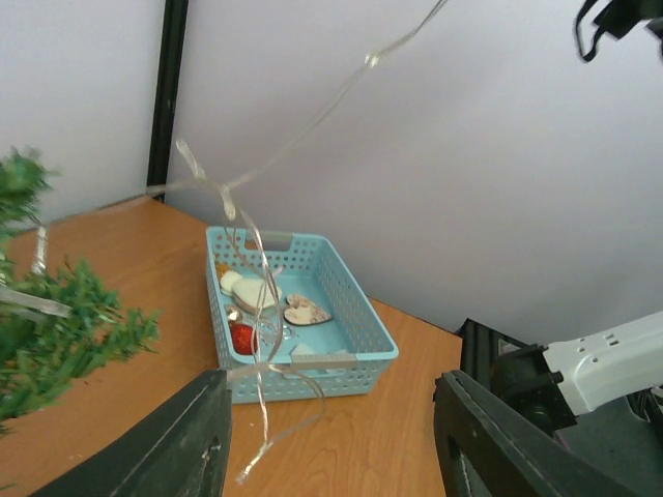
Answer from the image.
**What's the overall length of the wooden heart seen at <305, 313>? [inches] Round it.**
That's around 3 inches.

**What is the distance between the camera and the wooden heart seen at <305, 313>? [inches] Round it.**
Around 25 inches.

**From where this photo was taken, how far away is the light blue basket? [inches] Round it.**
The camera is 29 inches from the light blue basket.

